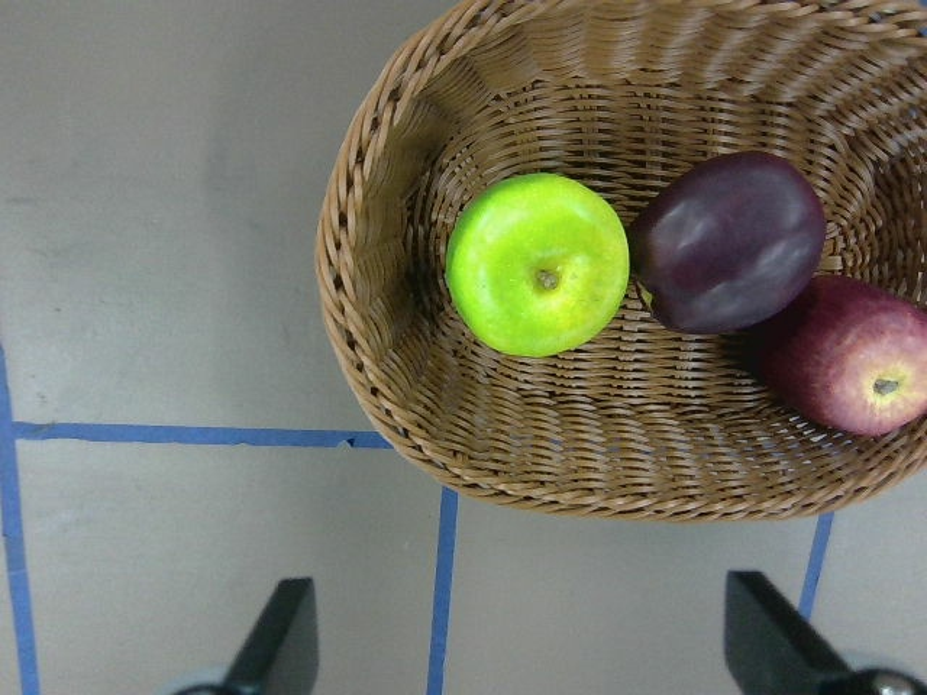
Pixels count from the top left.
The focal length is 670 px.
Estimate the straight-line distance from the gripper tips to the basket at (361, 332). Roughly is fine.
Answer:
It measures 0.16m.
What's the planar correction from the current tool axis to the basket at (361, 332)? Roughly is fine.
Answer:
Go 0.06m left and 0.05m up.
